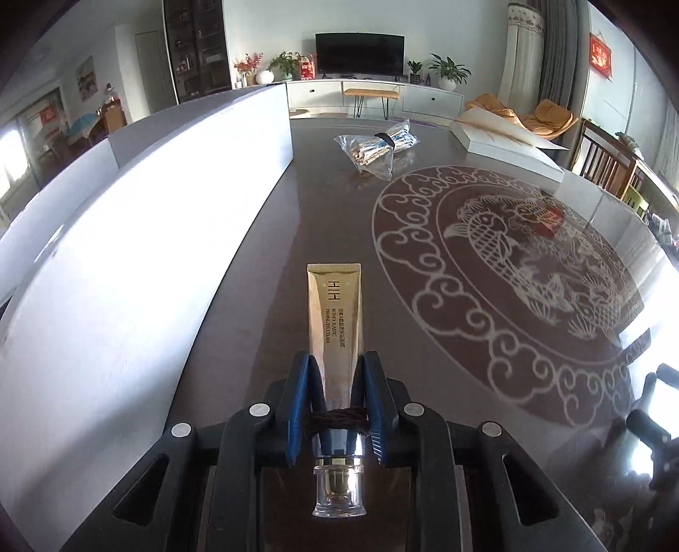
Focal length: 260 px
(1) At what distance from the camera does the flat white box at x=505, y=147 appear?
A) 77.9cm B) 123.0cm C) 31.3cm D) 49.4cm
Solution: C
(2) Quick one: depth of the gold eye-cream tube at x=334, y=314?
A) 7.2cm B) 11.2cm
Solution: B
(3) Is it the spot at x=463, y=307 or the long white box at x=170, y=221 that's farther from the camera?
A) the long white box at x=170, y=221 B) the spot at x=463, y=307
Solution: B
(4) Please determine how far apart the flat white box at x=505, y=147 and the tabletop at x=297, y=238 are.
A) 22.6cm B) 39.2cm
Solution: B
